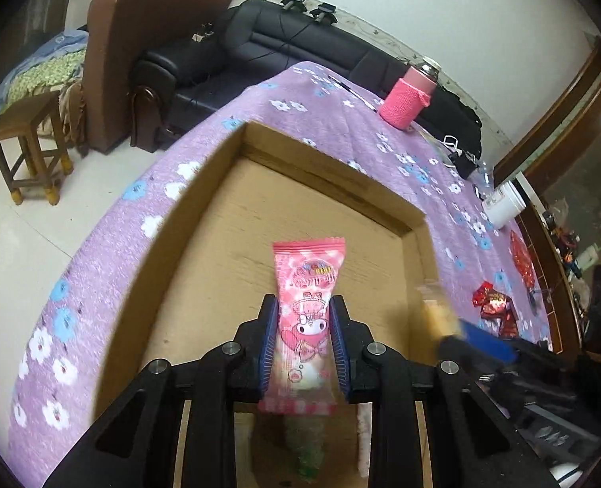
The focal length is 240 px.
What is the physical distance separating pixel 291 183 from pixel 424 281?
0.152 m

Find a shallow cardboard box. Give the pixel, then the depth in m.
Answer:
[211,232], 0.158 m

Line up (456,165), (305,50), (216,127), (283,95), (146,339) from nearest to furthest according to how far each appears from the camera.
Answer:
(146,339), (216,127), (283,95), (456,165), (305,50)

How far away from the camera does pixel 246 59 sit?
3.382ft

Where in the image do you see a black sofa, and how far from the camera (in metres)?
(289, 52), 1.055 metres

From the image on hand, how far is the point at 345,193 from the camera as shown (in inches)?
8.88

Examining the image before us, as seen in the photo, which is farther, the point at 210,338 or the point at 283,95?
the point at 283,95

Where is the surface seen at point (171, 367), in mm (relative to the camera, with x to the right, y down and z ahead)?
(-44, 42, 67)

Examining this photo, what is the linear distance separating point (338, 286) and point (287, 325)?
7.9cm

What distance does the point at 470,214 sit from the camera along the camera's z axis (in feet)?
1.268

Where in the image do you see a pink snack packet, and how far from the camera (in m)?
[306,326], 0.109 m

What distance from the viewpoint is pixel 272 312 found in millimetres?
104

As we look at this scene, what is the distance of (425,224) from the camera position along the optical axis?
0.232 m

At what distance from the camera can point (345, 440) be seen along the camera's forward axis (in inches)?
4.62

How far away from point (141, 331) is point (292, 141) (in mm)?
176

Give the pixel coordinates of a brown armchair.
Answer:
(120, 61)

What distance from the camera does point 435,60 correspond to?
1.079 m

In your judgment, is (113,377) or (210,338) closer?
(113,377)

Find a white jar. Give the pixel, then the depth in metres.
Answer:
(504, 204), 0.428 metres

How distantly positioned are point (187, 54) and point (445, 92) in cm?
153.3

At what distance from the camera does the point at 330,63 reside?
3.591 ft

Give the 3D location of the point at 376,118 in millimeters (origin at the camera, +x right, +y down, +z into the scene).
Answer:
(155, -259, 441)

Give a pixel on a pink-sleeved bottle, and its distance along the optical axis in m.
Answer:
[405,101], 0.417 m
